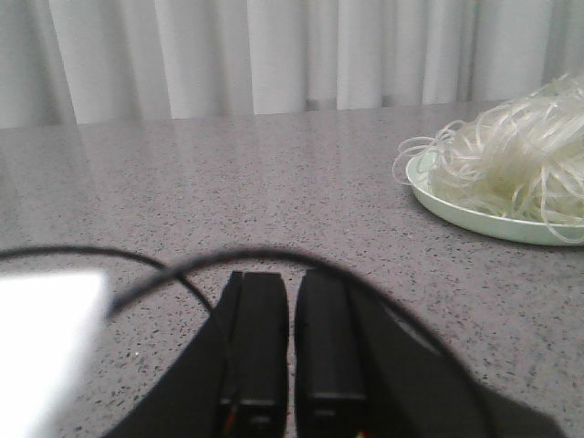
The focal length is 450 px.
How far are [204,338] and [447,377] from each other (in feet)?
0.141

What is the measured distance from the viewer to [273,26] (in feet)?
2.137

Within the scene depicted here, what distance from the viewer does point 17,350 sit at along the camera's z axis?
235 millimetres

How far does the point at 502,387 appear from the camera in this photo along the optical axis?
0.192 m

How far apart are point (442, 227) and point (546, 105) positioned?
0.104m

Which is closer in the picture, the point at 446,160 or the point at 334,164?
the point at 446,160

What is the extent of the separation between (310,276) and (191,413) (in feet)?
0.186

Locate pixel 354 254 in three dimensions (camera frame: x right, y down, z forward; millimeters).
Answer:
(41, 37, 298)

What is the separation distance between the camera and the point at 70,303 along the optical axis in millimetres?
269

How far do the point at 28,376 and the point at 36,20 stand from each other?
0.648 m

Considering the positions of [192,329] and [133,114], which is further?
[133,114]

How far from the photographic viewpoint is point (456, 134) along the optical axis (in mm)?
336

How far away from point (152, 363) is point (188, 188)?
232 mm

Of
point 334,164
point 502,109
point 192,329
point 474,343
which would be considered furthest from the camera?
point 334,164

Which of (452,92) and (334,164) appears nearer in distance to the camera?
(334,164)

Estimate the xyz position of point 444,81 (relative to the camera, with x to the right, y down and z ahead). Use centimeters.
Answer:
(22.9, -17.6, 67.8)

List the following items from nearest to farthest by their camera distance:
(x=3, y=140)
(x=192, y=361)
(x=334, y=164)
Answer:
(x=192, y=361) < (x=334, y=164) < (x=3, y=140)

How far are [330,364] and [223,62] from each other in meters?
0.688

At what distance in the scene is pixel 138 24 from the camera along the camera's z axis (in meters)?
0.699

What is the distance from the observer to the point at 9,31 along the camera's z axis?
67.5 centimetres

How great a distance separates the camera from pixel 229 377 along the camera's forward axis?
0.075 metres

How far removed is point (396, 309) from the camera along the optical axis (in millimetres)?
217

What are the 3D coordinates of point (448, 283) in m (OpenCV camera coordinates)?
(0.090, 0.049, 0.261)
